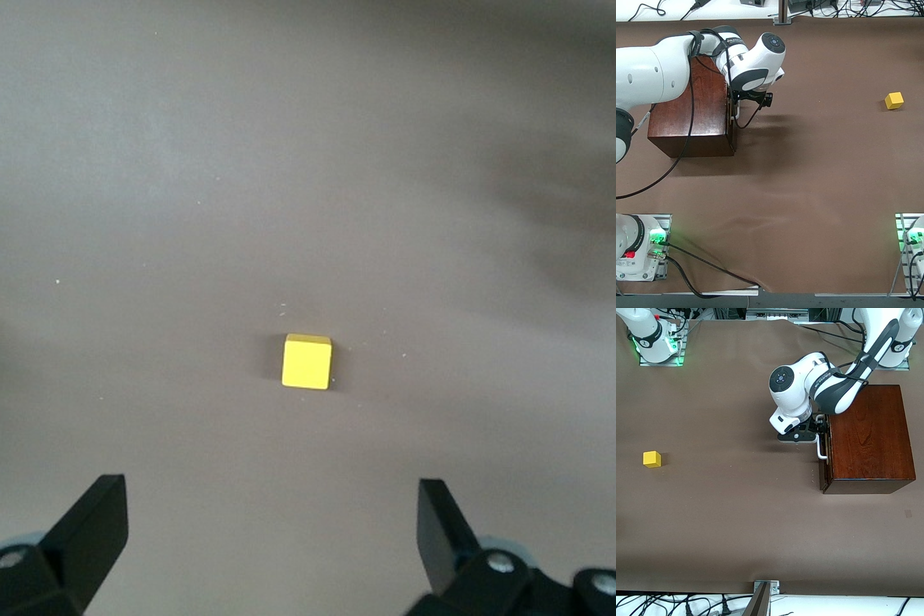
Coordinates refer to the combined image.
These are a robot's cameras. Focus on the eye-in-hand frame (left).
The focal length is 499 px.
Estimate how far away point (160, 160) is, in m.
0.56
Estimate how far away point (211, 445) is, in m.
0.60
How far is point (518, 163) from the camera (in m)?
0.55
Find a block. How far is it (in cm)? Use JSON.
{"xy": [306, 362], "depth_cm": 53.4}
